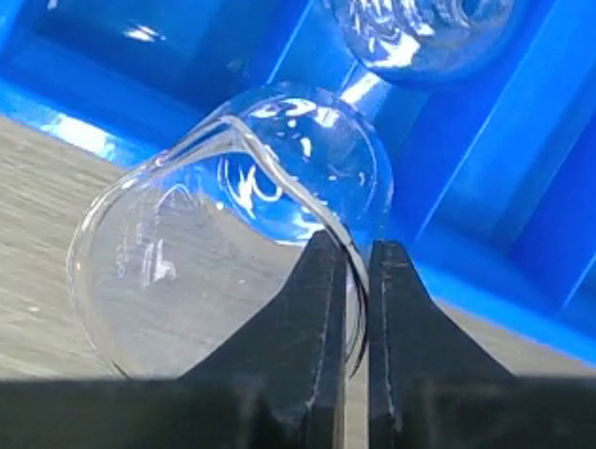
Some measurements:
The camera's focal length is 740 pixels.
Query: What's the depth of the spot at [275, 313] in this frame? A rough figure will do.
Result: about 10 centimeters
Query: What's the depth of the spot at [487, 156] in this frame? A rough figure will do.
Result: about 35 centimeters
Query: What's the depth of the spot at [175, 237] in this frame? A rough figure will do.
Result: about 15 centimeters
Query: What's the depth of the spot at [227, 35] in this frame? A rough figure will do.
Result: about 31 centimeters
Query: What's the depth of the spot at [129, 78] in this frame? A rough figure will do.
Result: about 31 centimeters
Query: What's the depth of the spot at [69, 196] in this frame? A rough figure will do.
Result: about 33 centimeters
